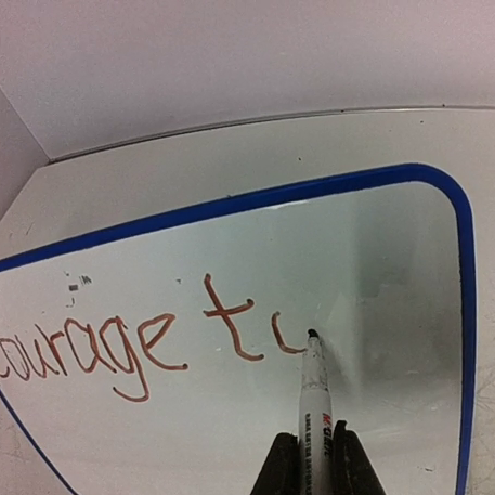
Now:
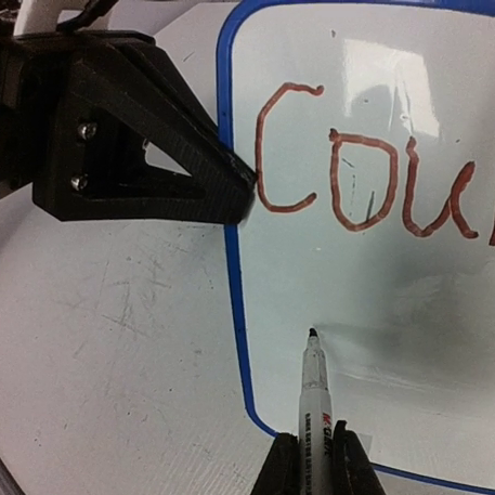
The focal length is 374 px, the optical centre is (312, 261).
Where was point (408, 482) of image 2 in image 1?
out of view
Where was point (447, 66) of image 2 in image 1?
[6, 300]
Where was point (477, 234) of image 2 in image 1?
[58, 371]
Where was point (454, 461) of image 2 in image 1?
out of view
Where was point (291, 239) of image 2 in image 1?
[15, 389]
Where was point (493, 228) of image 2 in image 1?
[60, 366]
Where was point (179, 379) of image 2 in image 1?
[53, 482]
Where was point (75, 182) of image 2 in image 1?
out of view
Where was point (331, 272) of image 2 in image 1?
[34, 401]
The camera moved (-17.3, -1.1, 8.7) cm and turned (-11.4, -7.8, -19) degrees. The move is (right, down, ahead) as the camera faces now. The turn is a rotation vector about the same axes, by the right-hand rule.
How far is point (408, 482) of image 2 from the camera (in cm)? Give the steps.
Match in image 1: out of view, so can't triangulate
Depth by eye ≈ 19.2 cm
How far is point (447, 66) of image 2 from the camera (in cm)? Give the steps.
Match in image 1: (6, 300)
Lens distortion: too large to triangulate
Depth by eye ≈ 8.6 cm
